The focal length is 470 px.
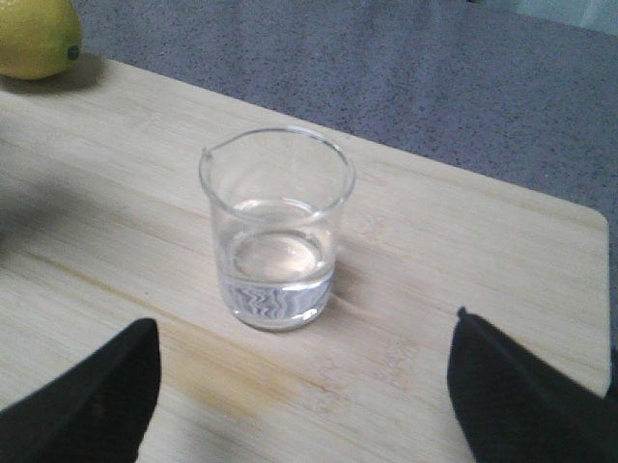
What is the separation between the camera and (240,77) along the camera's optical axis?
1.139 feet

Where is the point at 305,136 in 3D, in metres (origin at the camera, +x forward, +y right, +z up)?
(0.170, -0.003, 0.030)

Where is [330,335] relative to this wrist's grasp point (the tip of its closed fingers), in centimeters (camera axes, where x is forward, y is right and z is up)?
(5.8, 0.6, -1.1)

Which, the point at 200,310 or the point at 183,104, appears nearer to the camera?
the point at 200,310

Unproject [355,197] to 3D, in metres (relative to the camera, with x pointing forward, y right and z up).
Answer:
(0.235, 0.021, 0.012)

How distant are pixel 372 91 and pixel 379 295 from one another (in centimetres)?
20.2

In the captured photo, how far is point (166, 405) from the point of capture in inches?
6.00

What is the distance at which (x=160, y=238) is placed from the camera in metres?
0.206

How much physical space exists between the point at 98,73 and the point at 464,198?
0.233 meters

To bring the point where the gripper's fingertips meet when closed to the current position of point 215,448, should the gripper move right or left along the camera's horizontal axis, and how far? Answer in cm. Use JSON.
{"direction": "left", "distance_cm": 3.0}

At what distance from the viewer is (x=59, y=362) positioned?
162mm

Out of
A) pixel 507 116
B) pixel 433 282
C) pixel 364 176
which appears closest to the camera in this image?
pixel 433 282

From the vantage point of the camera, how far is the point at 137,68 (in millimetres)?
306

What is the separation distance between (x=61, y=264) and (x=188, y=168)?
0.077m

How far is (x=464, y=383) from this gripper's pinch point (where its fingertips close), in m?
0.035

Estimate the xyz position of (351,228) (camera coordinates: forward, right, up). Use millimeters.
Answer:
(218, 18, -3)

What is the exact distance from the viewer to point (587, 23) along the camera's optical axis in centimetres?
46.7

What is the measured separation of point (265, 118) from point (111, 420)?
0.218 m

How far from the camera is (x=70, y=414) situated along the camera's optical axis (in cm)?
7.3

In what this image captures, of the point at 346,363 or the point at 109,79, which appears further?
the point at 109,79

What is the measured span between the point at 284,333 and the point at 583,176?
21.9 cm

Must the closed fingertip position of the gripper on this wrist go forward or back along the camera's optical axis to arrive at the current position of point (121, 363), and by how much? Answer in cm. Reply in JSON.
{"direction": "back", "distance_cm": 2.8}

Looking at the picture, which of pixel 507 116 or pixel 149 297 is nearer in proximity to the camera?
pixel 149 297

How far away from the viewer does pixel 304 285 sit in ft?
0.552

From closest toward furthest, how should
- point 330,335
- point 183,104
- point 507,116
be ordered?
point 330,335, point 183,104, point 507,116

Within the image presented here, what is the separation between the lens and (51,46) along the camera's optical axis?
0.858 ft
